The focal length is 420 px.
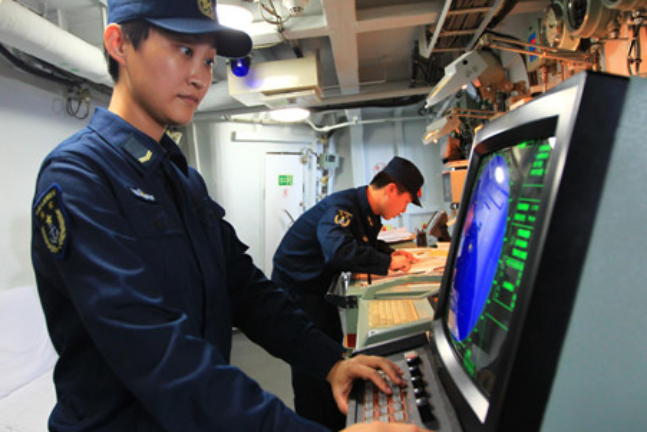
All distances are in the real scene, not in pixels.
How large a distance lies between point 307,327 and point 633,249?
0.75 meters

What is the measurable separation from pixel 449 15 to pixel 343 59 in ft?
3.70

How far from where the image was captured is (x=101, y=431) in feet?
2.54

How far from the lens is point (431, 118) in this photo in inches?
274

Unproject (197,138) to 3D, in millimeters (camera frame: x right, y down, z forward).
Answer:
(-1770, -1081, 5678)

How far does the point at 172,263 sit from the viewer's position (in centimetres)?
84

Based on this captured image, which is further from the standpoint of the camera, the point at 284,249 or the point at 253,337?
the point at 284,249

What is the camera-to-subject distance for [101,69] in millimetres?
3013

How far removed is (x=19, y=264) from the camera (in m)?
3.03

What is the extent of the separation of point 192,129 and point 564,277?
222 inches

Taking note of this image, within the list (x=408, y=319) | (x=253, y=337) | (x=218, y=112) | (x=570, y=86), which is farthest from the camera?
(x=218, y=112)

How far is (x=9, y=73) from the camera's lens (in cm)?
301

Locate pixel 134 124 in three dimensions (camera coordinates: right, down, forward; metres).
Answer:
(-0.45, -0.22, 0.95)

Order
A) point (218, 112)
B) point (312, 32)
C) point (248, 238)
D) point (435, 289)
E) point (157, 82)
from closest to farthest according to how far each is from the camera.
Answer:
point (157, 82) → point (435, 289) → point (312, 32) → point (218, 112) → point (248, 238)

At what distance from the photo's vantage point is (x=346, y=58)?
359 centimetres

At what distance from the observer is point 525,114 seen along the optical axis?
1.91ft

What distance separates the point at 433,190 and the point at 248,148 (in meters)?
3.34

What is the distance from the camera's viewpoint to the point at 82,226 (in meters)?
0.67

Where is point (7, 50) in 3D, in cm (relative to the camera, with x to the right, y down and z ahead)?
(-233, -122, 289)

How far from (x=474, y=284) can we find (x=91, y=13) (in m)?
3.73

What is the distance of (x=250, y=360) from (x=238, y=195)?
97.5 inches

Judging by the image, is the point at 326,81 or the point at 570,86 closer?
the point at 570,86

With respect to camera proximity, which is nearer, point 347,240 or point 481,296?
point 481,296
